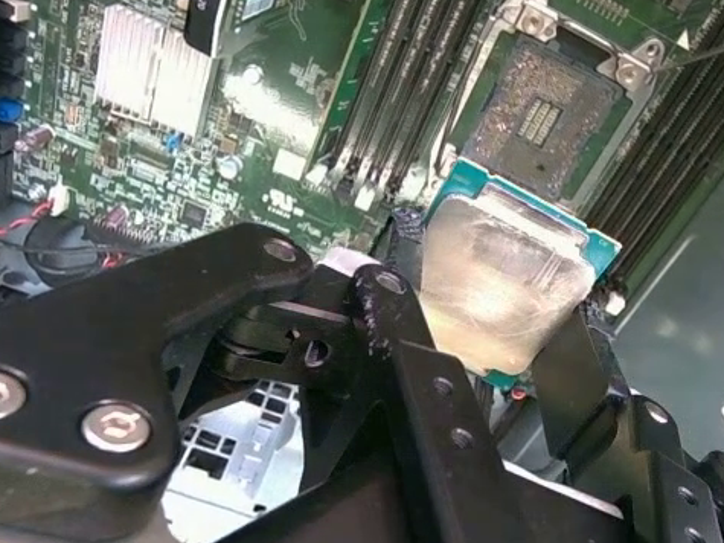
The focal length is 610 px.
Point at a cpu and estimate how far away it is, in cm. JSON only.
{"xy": [499, 275], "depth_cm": 14.3}
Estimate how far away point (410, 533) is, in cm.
7.0
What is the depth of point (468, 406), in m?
0.09
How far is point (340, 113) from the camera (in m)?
0.25
